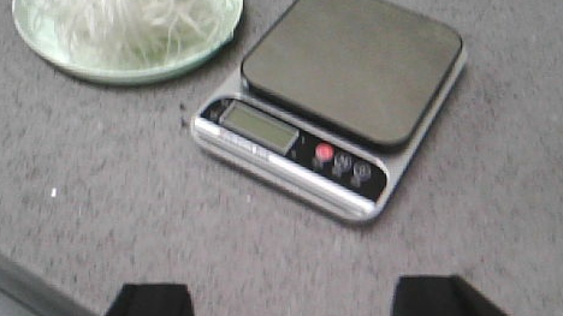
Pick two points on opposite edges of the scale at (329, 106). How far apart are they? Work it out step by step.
Physical size ~ 13.9 cm
Opposite edges: (254, 47), (420, 140)
Size in the image = sqrt((420 - 254)**2 + (140 - 47)**2) = 190 px
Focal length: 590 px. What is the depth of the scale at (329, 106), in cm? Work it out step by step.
Depth = focal length * physical size / size in the image = 590 * 13.9 / 190 = 43.2 cm
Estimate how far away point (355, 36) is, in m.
0.458
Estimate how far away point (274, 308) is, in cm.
36.1
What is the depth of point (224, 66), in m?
0.480
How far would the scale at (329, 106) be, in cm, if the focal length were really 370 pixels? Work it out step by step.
Depth = focal length * physical size / size in the image = 370 * 13.9 / 190 = 27.1 cm
